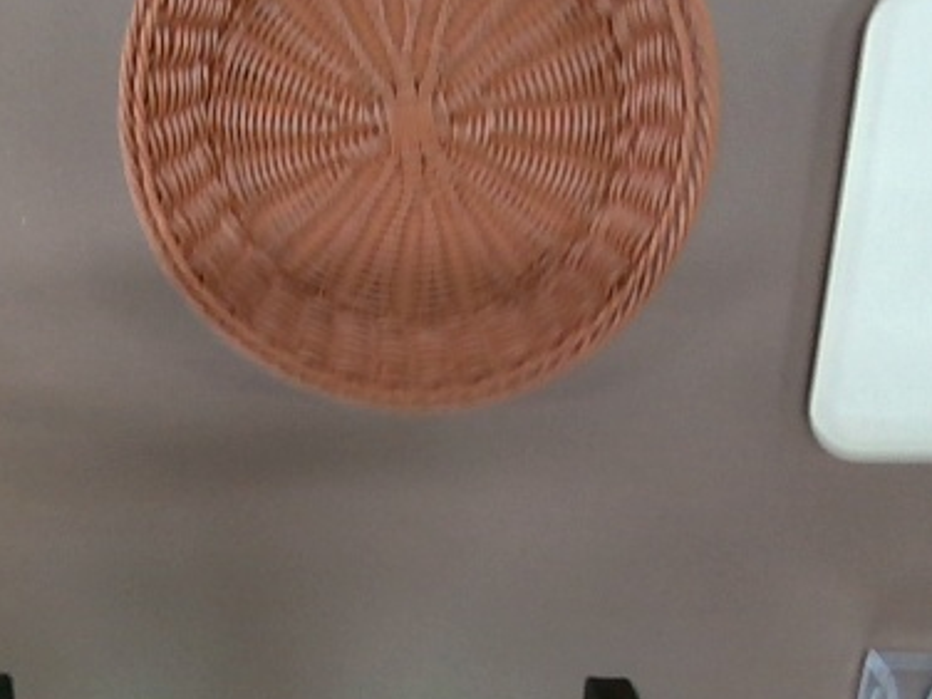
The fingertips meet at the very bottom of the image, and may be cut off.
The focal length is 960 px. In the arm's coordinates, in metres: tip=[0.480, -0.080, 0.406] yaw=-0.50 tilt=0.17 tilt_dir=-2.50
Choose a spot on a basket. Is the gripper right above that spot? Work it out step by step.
Basket: pixel (417, 107)
Going straight down, the gripper lands at: (403, 253)
Error right in the image ≈ 0.008 m
Error up in the image ≈ 0.079 m
Image right, in the arm's axes = (cos(yaw), sin(yaw)) = (cos(-0.50), sin(-0.50)) = (0.878, -0.479)
Image up, in the arm's axes = (-sin(yaw), cos(yaw)) = (0.479, 0.878)
Move = error right * image right + error up * image up = 0.008 * (0.878, -0.479) + 0.079 * (0.479, 0.878) = (0.045, 0.066) m
Goal = tip + move = (0.480, -0.080) + (0.045, 0.066) = (0.525, -0.014) m
Distance to move = sqrt(0.045^2 + 0.066^2) = 0.080 m
Lined up (within 0.02 m)? 0.080 >= 0.02, so no
